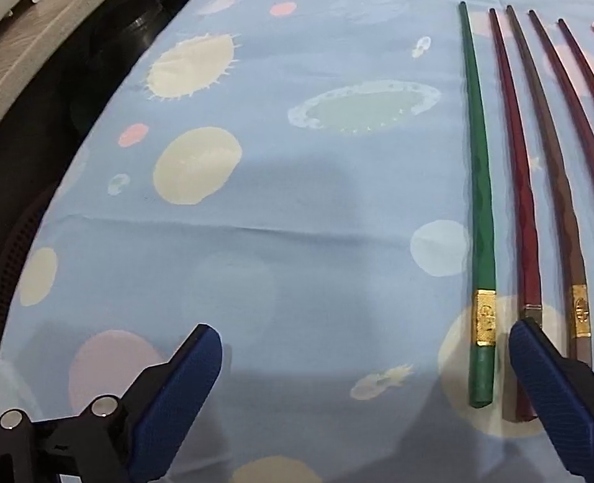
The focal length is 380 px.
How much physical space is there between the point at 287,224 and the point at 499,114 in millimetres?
112

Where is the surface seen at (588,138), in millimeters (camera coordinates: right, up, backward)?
(134, 47, -134)

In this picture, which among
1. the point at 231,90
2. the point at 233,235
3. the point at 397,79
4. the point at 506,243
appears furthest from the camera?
the point at 231,90

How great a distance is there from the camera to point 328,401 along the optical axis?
0.12 meters

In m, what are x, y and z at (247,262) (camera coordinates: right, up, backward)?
(-0.019, -0.008, -0.148)

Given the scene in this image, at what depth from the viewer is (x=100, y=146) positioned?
206mm

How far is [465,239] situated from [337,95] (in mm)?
97

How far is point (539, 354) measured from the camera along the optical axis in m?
0.08

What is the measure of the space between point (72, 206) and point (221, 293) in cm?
11.4

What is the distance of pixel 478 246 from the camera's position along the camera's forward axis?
128 millimetres

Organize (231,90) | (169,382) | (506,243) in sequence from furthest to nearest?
1. (231,90)
2. (506,243)
3. (169,382)

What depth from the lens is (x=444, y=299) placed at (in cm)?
12.4

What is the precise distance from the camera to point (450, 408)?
10.7cm

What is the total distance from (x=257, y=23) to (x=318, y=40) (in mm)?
56

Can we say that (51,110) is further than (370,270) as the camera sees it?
Yes

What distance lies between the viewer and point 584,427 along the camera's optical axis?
0.06m

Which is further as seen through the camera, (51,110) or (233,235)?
(51,110)

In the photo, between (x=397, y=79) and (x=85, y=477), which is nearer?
(x=85, y=477)

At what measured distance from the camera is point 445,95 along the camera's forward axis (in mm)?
167

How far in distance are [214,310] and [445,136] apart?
122 mm

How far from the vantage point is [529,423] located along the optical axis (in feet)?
0.32

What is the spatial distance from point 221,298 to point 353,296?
0.164 ft

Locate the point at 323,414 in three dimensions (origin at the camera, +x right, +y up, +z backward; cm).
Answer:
(0.7, -5.7, -11.6)
